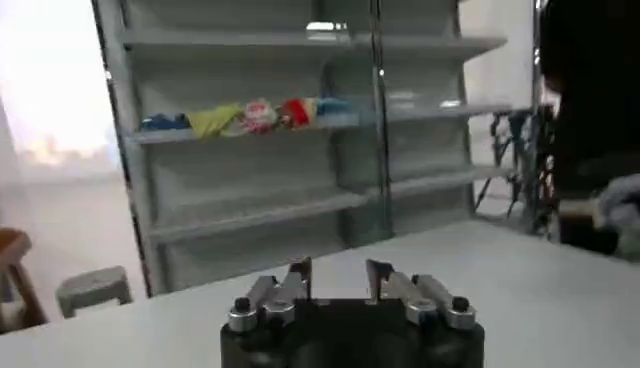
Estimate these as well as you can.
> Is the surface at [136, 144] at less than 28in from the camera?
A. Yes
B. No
B
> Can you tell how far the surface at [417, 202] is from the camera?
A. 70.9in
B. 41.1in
A
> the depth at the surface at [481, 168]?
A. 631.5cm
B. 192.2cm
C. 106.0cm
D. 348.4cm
B
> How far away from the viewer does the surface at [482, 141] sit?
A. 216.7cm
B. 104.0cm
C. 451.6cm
A
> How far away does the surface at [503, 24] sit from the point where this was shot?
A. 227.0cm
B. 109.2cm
A
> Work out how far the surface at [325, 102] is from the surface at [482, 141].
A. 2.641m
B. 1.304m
B
